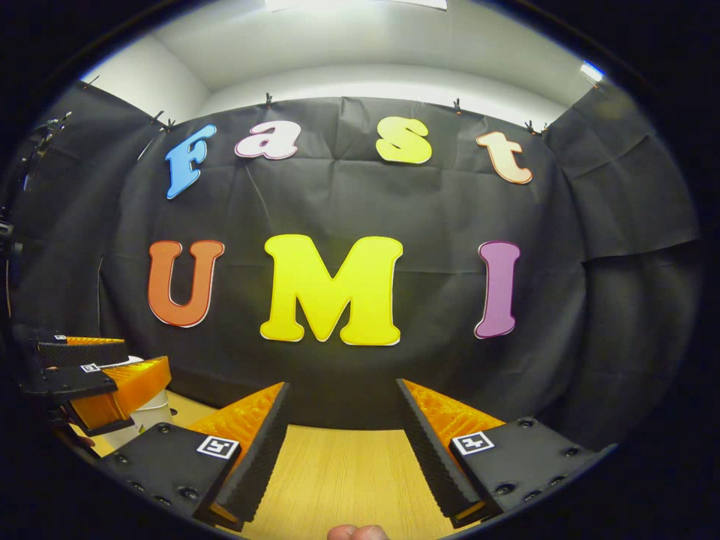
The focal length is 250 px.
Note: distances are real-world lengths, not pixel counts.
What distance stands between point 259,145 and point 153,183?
1.421 ft

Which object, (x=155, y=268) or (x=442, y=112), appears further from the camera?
(x=442, y=112)

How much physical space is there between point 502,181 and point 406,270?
53.0 centimetres

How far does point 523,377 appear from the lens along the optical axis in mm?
556

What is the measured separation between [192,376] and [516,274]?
1.031 m

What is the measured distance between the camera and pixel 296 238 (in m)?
0.605

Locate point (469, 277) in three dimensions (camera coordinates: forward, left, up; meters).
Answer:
(0.580, -0.284, -0.021)

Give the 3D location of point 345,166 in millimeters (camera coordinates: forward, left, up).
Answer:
(672, 39, 359)

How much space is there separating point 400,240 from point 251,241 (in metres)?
0.398

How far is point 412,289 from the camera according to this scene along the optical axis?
1.898ft

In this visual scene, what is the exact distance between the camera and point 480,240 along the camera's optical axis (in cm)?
61.3

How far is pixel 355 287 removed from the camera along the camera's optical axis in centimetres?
57.8

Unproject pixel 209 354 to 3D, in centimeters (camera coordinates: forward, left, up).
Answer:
(54.8, 42.3, -27.1)

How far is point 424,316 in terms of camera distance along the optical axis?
1.865 feet

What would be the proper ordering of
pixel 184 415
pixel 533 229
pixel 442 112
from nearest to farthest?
pixel 184 415
pixel 533 229
pixel 442 112

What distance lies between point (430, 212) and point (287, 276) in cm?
43.0

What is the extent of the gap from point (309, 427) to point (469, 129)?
52.95 inches

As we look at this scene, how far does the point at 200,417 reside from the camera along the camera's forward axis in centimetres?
47.8

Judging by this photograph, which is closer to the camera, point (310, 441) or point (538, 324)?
point (310, 441)

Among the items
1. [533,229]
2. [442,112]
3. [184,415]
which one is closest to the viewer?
[184,415]

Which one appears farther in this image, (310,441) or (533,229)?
(533,229)

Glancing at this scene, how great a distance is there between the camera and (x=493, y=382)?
22.09 inches

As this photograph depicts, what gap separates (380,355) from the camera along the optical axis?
0.558m
